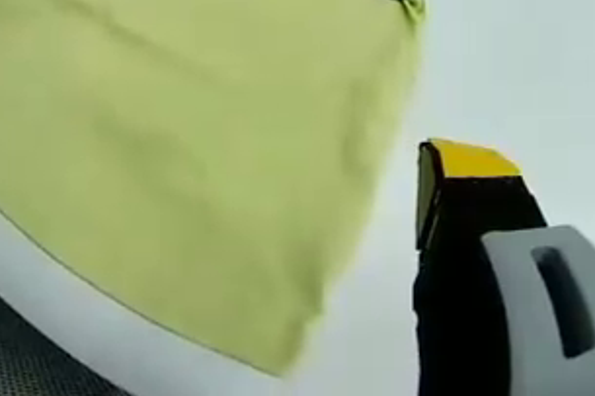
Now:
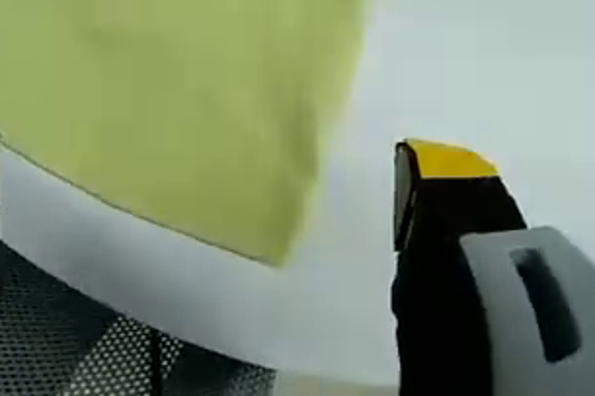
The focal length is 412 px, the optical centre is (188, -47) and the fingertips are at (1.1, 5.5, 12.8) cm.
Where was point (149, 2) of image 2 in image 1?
[193, 165]
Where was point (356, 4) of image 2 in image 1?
[370, 184]
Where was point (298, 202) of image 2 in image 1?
[302, 329]
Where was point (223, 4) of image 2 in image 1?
[258, 175]
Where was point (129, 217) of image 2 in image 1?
[158, 328]
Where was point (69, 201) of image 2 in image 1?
[108, 312]
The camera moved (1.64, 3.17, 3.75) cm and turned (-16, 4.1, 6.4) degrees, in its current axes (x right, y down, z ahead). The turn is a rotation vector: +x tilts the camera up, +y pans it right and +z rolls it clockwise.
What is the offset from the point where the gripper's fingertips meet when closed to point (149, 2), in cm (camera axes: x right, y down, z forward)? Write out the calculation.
Match in image 1: (193, 165)
Lens distortion: too large to triangulate
Estimated depth ≈ 17.7 cm
Right of the camera = (x - centre x) × depth / focal length = (149 - 188) × 17.7 / 412 = -1.7 cm
Down from the camera = (y - centre y) × depth / focal length = (2 - (-47)) × 17.7 / 412 = 2.1 cm
From the fingertips = (right, down, depth) - fingertips = (-1.7, 2.1, 17.7) - (1.1, 5.5, 12.8) = (-2.8, -3.4, 4.9) cm
If I closed now, would that point be between the fingertips? no
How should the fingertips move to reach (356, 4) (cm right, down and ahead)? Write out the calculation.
Match in image 1: (370, 184)
Lens distortion: too large to triangulate
Estimated depth ≈ 16.3 cm
Right of the camera ≈ 7.1 cm
Down from the camera ≈ 2.1 cm
From the fingertips = (right, down, depth) - fingertips = (7.1, 2.1, 16.3) - (1.1, 5.5, 12.8) = (6.0, -3.4, 3.5) cm
If I closed now, would that point be between the fingertips? no
